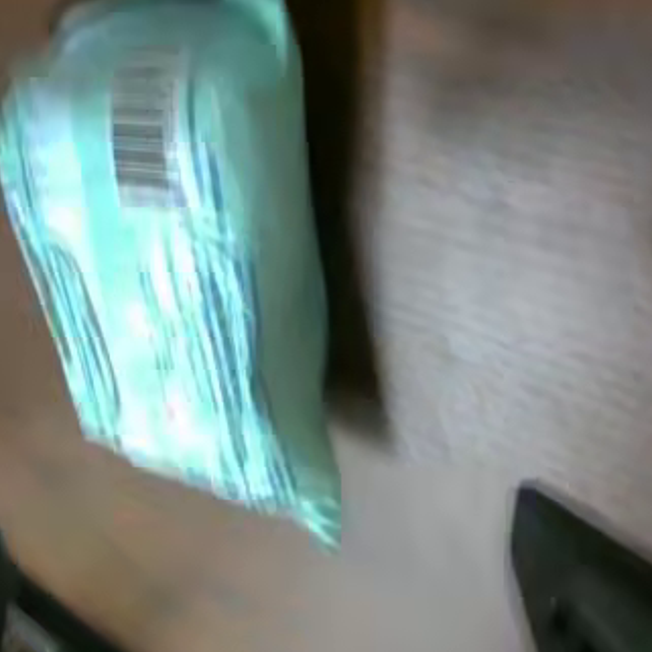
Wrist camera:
[INFO] hand-frame displacement to the teal packet: left 1 cm, up 5 cm, forward 4 cm
